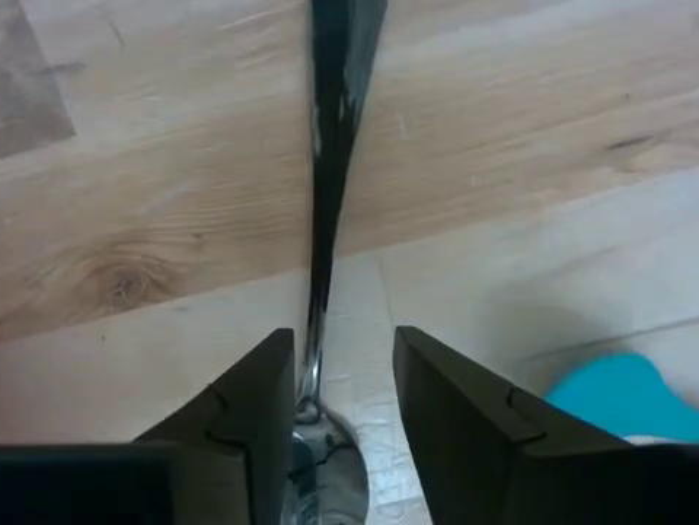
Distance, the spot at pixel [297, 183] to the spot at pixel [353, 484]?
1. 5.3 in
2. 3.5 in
2. 3.5 in
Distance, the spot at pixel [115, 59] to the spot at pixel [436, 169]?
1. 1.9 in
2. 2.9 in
2. 2.9 in
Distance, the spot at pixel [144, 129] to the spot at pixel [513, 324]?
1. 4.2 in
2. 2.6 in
1. 4.2 in
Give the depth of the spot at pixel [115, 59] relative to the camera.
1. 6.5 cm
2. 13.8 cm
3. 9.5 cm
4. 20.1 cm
3. 9.5 cm
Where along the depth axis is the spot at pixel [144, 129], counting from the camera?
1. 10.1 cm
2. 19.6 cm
1. 10.1 cm
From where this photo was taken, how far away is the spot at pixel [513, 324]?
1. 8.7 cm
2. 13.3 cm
2. 13.3 cm
